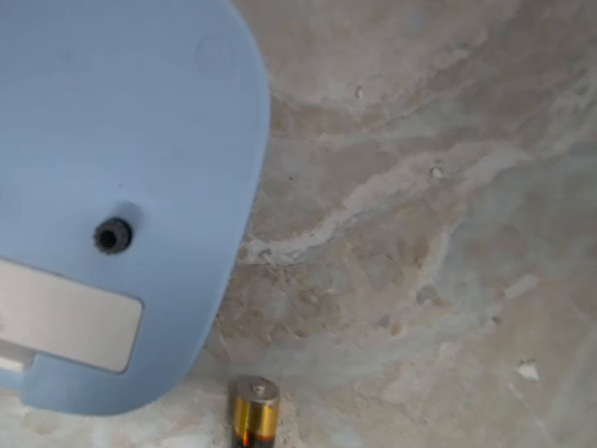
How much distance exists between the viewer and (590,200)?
155 millimetres

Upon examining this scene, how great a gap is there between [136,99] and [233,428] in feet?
0.325

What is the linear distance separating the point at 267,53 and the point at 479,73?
0.064 m

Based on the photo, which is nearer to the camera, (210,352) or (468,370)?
(210,352)

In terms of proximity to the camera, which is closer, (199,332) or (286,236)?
(199,332)

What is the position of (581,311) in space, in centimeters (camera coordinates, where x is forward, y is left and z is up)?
(16.0, -9.1, -2.9)

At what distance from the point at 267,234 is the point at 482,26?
8.2cm

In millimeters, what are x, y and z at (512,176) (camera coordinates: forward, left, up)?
(144, -62, 13)

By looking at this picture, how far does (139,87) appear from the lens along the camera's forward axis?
0.070m

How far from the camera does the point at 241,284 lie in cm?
12.0

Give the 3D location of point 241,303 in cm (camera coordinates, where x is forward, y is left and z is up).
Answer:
(12.1, 1.9, -2.4)

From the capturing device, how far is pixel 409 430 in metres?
0.148

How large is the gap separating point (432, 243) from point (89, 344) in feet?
0.360

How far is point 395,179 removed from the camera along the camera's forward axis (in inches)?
5.20

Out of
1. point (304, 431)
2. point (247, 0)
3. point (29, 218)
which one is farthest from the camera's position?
point (304, 431)

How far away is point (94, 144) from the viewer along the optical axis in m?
0.068

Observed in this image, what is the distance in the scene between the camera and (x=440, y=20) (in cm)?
13.0

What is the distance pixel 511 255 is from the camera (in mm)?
148

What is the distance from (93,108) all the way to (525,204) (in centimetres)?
13.4

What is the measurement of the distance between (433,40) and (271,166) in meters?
0.056

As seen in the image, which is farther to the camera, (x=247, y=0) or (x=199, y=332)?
(x=247, y=0)

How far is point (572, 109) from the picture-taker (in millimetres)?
149

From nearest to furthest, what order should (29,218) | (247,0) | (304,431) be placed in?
(29,218)
(247,0)
(304,431)
